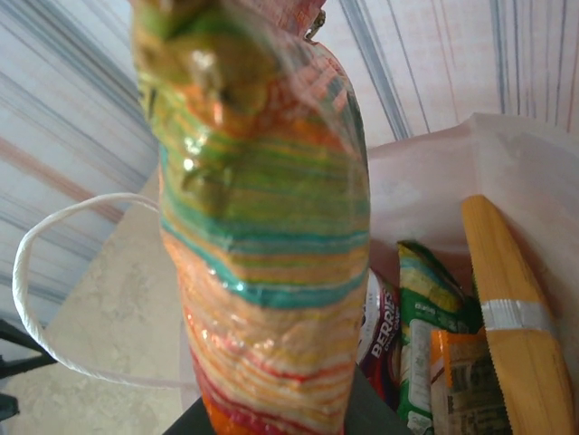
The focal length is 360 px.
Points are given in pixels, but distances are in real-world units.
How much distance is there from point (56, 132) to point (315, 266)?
34.27 inches

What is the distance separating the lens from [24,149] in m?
0.723

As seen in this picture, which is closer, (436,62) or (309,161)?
(309,161)

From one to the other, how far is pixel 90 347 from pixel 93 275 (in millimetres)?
172

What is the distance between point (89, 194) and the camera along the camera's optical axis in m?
0.828

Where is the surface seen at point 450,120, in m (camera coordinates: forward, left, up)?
(0.415, -0.191, 0.110)

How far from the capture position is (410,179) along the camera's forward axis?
22.8 cm

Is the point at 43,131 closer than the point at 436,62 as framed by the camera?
No

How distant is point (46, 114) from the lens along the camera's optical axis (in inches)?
28.96

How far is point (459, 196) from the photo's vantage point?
0.230 m

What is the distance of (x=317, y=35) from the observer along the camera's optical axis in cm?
40.5

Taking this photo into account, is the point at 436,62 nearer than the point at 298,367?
No

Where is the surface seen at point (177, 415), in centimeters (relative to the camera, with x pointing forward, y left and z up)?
(47.9, 14.9, -27.1)

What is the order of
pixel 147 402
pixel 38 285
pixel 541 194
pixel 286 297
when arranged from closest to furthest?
pixel 286 297
pixel 541 194
pixel 147 402
pixel 38 285

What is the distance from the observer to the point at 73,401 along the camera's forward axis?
1.962 ft

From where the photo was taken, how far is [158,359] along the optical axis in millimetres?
549

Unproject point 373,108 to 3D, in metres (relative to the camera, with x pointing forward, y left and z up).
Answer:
(0.466, -0.113, 0.140)

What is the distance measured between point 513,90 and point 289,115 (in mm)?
364

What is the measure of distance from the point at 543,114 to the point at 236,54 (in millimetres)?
394

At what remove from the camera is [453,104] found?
39.2cm

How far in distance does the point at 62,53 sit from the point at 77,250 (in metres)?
0.431

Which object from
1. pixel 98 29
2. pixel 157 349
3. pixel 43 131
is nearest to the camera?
pixel 157 349

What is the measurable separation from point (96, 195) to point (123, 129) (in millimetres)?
170
